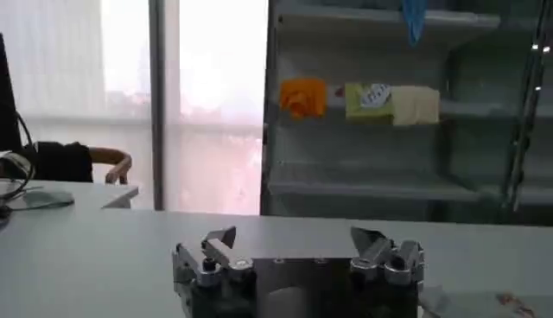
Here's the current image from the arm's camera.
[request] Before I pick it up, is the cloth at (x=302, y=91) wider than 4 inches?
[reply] yes
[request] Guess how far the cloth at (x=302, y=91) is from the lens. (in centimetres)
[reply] about 112.1 centimetres
